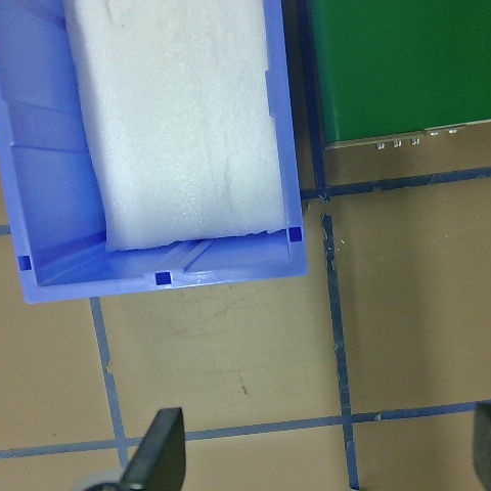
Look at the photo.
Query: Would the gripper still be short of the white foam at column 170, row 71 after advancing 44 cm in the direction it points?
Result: no
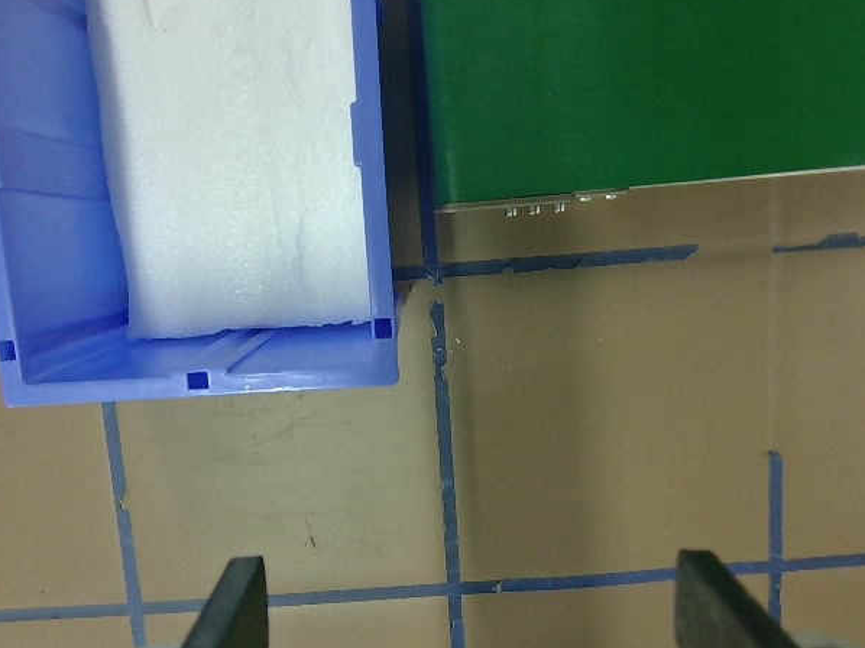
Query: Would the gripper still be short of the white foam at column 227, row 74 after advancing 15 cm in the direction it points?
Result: yes
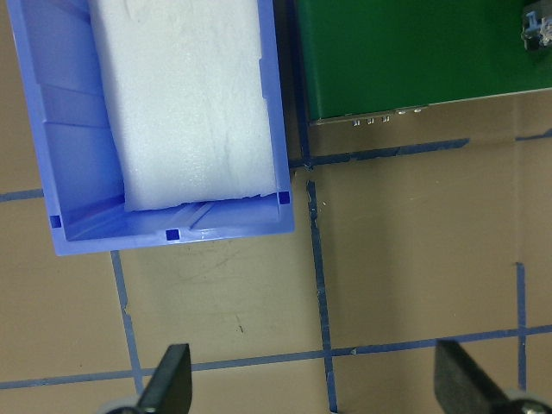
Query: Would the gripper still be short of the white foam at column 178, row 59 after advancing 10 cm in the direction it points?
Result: yes
